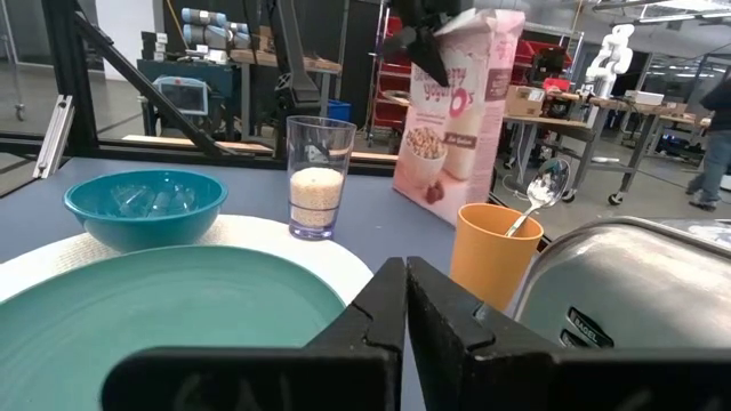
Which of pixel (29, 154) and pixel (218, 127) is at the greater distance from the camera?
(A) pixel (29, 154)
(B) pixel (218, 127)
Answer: B
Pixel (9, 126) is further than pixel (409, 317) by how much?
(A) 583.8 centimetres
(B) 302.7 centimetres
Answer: B
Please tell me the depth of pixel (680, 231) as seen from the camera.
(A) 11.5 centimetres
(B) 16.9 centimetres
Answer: A
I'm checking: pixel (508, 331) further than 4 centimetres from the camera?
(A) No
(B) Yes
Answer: B
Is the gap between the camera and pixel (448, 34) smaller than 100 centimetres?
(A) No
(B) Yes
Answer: B
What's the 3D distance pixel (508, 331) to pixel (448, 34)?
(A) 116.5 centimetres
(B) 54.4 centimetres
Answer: B
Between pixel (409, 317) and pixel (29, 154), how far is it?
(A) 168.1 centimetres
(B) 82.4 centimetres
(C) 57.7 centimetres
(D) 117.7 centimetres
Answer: B
